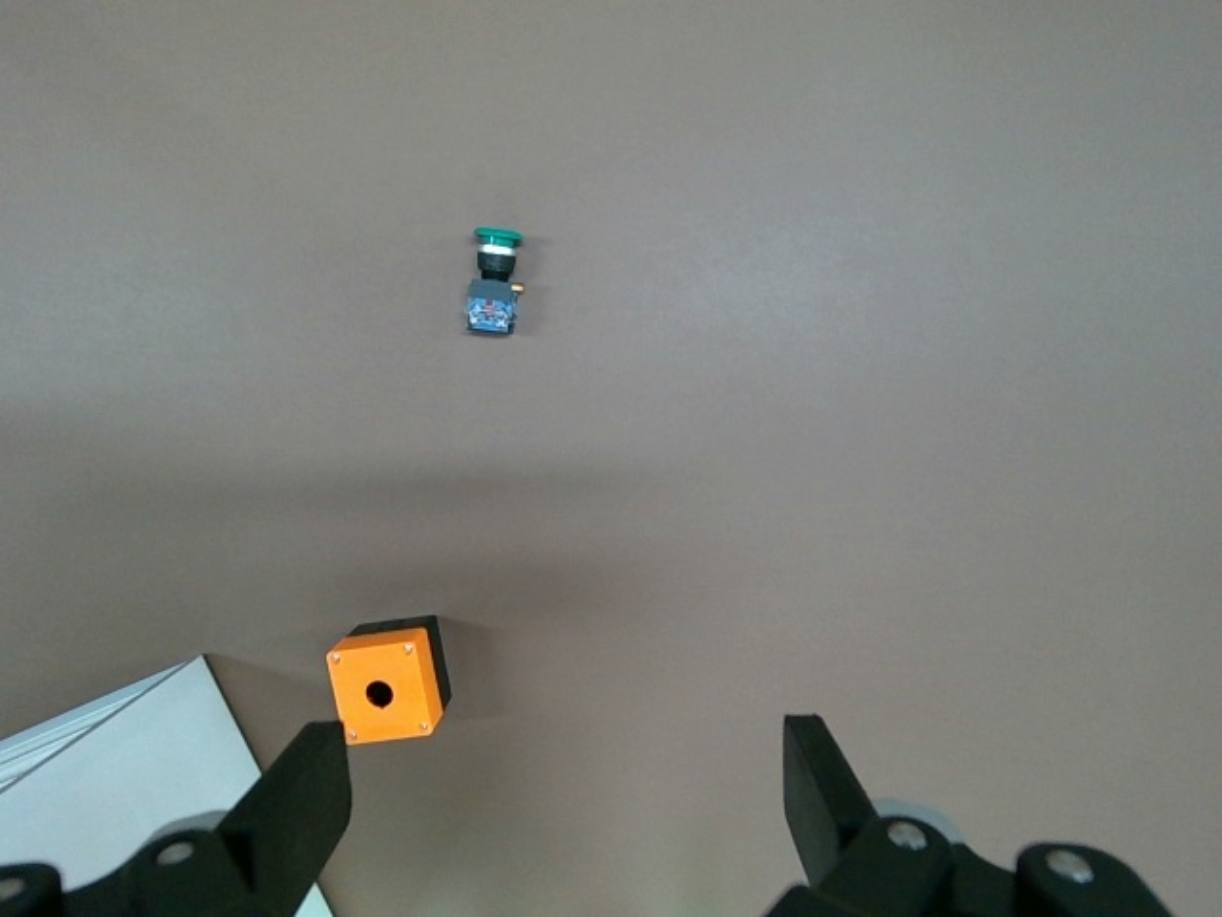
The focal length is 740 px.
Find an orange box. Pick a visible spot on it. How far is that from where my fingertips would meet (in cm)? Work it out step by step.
Where the fingertips would meet: pixel (567, 730), depth ~ 16.4 cm
Orange box: pixel (388, 667), depth ~ 57.9 cm
Ahead = object depth - fingertip depth = 57.9 - 16.4 = 41.5 cm
Right of the fingertips ~ -16.8 cm
Down from the fingertips ~ 10.2 cm
Total distance = sqrt(ahead**2 + right**2 + down**2) = sqrt(41.5**2 + (-16.8)**2 + 10.2**2) = 45.9 cm
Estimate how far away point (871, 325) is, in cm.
58.9
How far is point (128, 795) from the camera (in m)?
0.509
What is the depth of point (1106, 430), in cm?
59.4
